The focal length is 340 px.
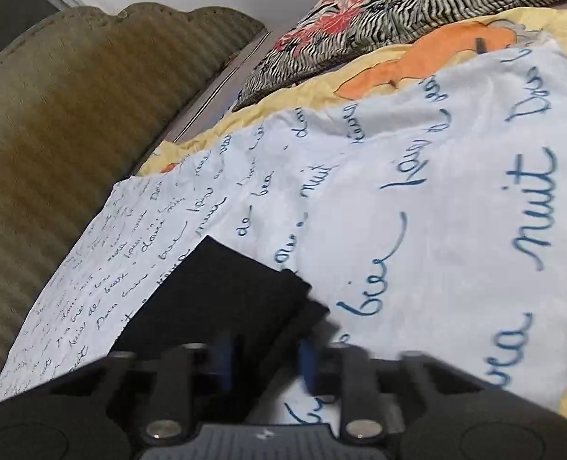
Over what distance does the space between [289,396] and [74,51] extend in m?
1.498

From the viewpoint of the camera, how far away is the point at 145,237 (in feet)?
1.340

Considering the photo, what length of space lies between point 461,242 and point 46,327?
0.668m

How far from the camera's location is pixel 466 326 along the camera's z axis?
0.095 metres

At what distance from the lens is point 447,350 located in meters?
0.095

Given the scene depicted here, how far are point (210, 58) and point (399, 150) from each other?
1569 millimetres

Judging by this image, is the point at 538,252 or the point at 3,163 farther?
the point at 3,163

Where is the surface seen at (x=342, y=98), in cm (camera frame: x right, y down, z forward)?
(5.1, -11.2, 27.2)

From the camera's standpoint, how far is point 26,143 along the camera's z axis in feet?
3.122

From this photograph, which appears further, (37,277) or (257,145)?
(37,277)

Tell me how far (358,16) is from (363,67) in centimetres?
26.7

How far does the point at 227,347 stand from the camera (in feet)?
0.319

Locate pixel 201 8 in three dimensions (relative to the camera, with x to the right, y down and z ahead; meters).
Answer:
(-0.400, -1.141, 1.432)

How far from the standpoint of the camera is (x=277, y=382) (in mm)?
117

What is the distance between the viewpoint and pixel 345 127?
8.93 inches

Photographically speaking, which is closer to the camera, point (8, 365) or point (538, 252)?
point (538, 252)

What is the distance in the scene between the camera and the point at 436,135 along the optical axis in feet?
0.515
